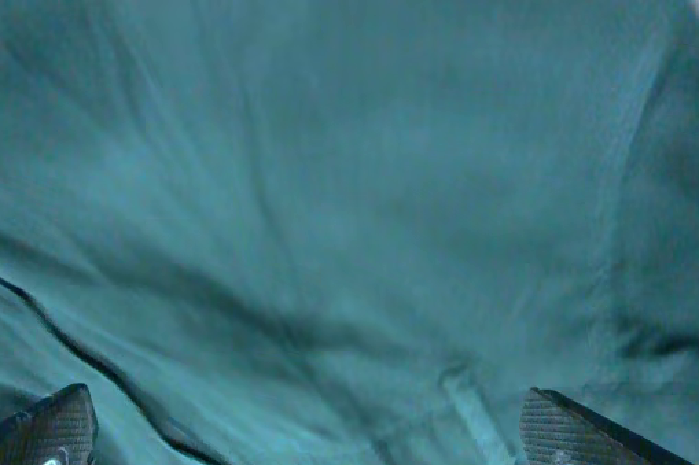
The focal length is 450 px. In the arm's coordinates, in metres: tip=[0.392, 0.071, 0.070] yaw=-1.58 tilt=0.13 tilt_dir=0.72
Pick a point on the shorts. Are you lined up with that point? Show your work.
Shorts: pixel (293, 206)
Going straight down, the gripper lands at: (336, 270)
Offset right in the image ≈ -0.016 m
Offset up in the image ≈ 0.024 m
Image right, in the arm's axes = (cos(yaw), sin(yaw)) = (cos(-1.58), sin(-1.58)) = (-0.009, -1.000)
Image up, in the arm's axes = (-sin(yaw), cos(yaw)) = (1.000, -0.009)
Move = offset right × image right + offset up × image up = -0.016 × (-0.009, -1.000) + 0.024 × (1.000, -0.009) = (0.024, 0.016) m
Goal = tip + move = (0.392, 0.071) + (0.024, 0.016) = (0.416, 0.087) m
Length of the move = √(0.024² + 0.016²) = 0.029 m
Lined up (within 0.02 m)? 0.029 ≥ 0.02, so no
